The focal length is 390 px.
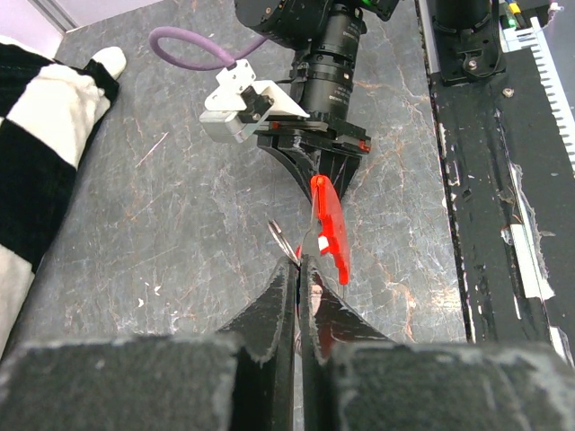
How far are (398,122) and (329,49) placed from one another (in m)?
0.152

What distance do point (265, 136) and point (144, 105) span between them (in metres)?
0.366

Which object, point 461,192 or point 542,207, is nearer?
point 542,207

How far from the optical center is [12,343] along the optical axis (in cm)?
49.7

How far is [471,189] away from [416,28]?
0.831 feet

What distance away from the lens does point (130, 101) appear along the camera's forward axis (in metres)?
0.644

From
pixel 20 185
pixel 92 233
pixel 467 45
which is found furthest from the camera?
pixel 92 233

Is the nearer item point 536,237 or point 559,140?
point 536,237

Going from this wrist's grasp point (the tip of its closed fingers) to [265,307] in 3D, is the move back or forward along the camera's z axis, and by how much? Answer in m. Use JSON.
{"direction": "back", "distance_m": 0.053}

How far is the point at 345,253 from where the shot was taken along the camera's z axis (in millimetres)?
242

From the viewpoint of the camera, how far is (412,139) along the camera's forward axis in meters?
0.432

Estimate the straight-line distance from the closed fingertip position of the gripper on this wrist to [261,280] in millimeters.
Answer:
276

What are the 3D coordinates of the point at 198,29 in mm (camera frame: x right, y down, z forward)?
(-154, -323, 677)

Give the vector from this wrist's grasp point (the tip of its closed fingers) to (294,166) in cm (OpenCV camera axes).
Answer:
(0.2, -6.5, 21.5)

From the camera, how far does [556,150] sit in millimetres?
367

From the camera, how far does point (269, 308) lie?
96 millimetres

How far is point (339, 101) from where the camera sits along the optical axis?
345 mm

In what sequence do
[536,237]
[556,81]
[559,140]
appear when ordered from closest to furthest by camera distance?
[536,237], [559,140], [556,81]

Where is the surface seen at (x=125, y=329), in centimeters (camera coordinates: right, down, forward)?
(-18.5, 13.1, 45.0)

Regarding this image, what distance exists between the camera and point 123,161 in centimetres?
58.4

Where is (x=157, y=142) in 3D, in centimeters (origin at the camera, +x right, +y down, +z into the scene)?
(-19.0, -10.7, 57.7)

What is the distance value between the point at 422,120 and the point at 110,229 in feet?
1.387

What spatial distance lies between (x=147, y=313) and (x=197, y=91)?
0.339 metres

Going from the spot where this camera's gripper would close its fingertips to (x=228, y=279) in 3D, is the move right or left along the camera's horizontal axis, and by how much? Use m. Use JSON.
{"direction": "left", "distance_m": 0.069}

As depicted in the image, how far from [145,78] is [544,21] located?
0.585m

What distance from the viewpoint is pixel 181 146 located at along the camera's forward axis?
0.556 m

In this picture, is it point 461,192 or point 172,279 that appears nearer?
point 461,192
